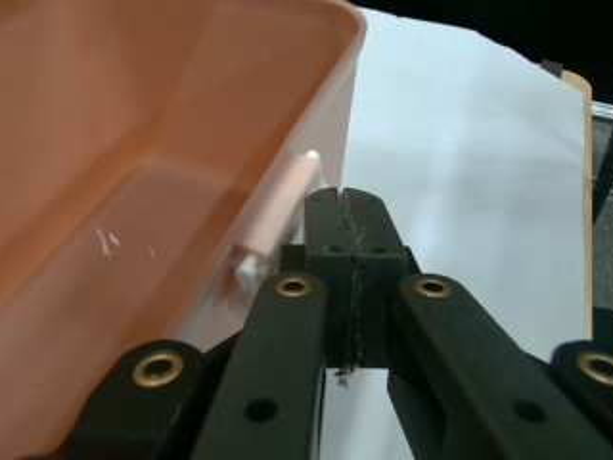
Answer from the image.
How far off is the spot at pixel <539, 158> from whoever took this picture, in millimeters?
Approximately 294mm.
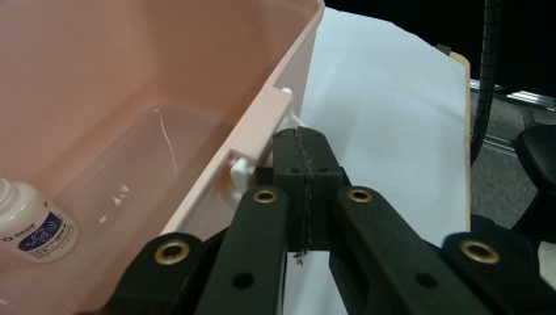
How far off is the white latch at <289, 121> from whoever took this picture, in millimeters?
Approximately 104mm.
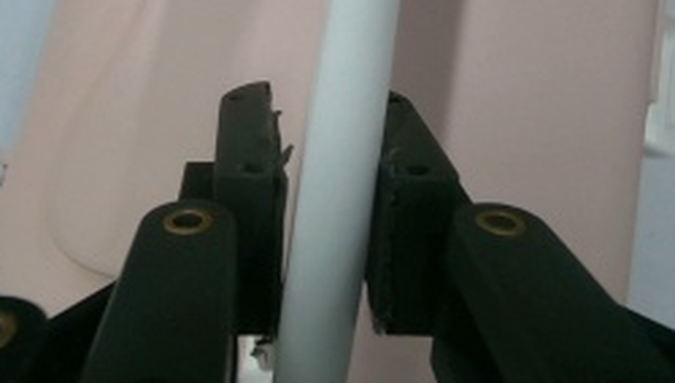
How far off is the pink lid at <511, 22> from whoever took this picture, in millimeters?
Approximately 142mm.
